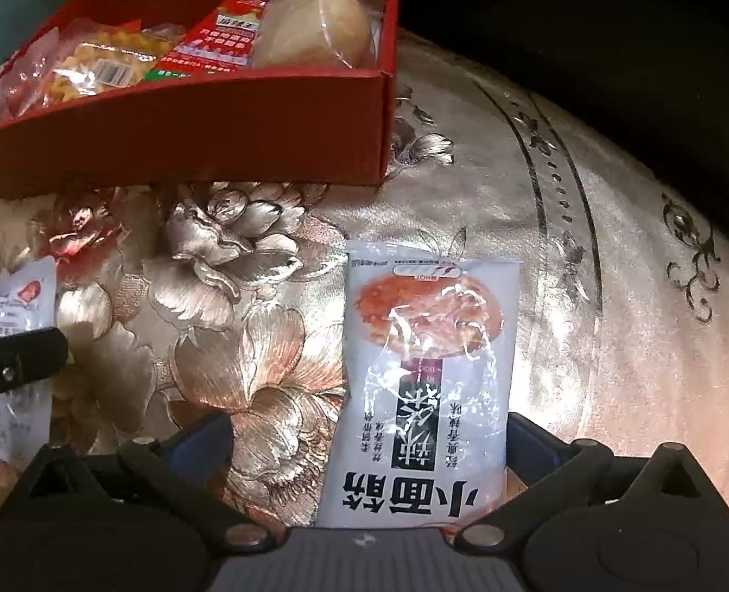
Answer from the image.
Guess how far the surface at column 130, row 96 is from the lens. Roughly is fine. 14 cm
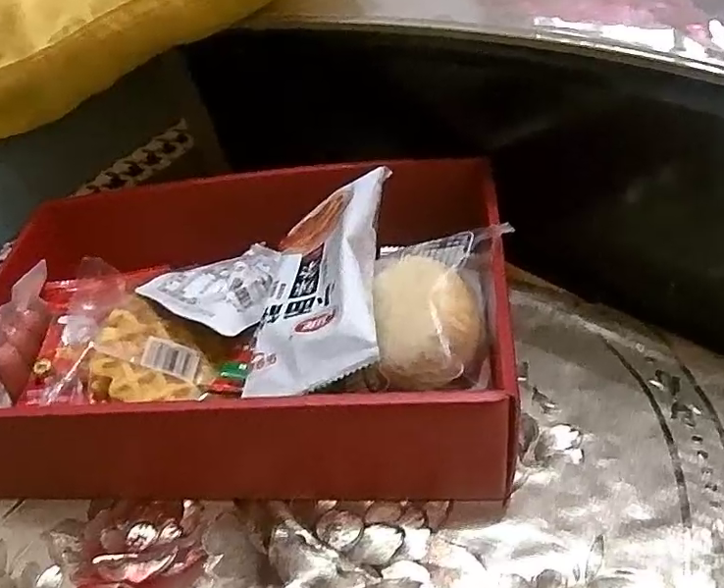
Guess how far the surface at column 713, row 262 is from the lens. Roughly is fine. 35 cm
